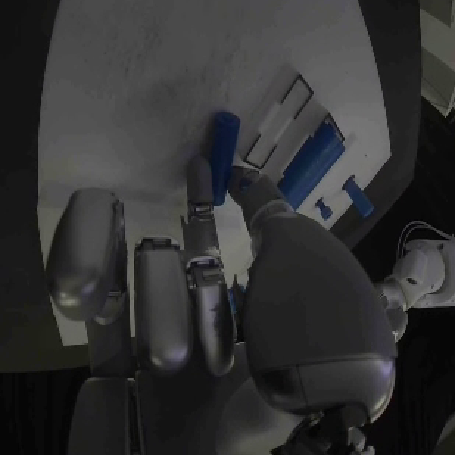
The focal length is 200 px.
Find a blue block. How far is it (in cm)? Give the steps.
Pixel: (308, 165)
Edges: (298, 152), (324, 173)
Apparent size = sqrt((324 - 298)^2 + (173 - 152)^2) = 33 px
Actual size: about 2.4 cm
Depth = focal length * actual size / apparent size = 200 * 2.4 / 33 = 14.5 cm
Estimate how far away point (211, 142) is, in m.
0.120
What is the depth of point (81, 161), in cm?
8.4
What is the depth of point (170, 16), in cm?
6.4
